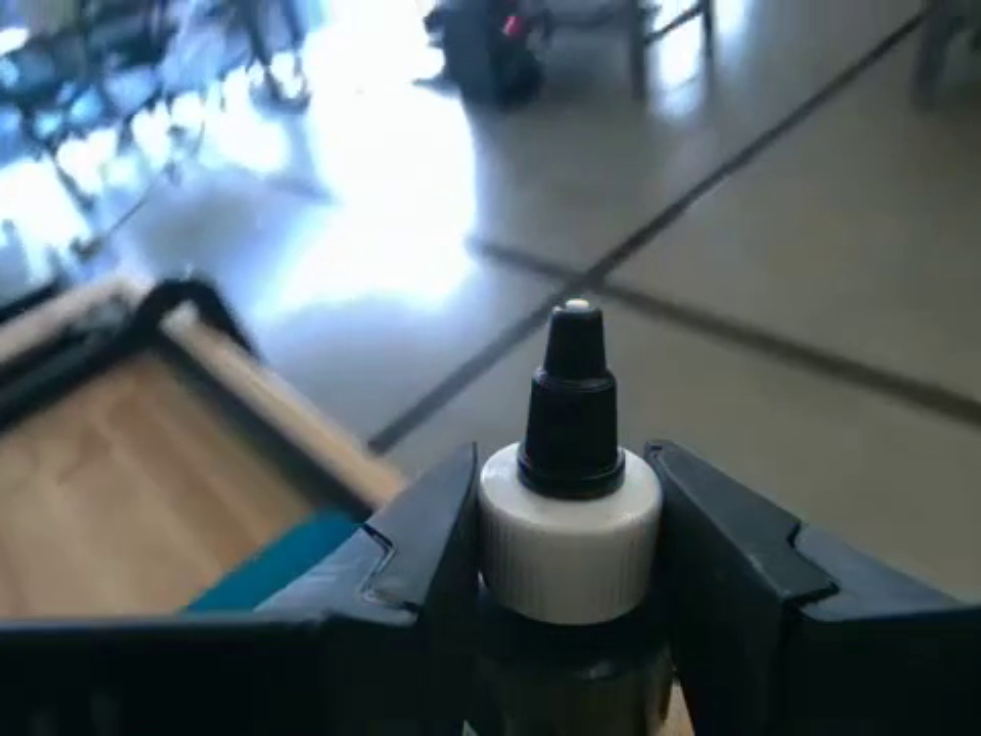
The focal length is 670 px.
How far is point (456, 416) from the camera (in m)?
1.664
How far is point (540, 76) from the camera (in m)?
3.580
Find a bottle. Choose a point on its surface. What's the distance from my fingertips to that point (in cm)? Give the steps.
Where the fingertips would meet: at (579, 480), depth ~ 10.9 cm
Bottle: at (571, 663), depth ~ 8.7 cm
Ahead = object depth - fingertip depth = 8.7 - 10.9 = -2.2 cm
Right of the fingertips ~ -0.3 cm
Down from the fingertips ~ 2.0 cm
Distance = sqrt(ahead**2 + right**2 + down**2) = sqrt((-2.2)**2 + (-0.3)**2 + 2.0**2) = 3.0 cm
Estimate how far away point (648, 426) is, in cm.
148.8
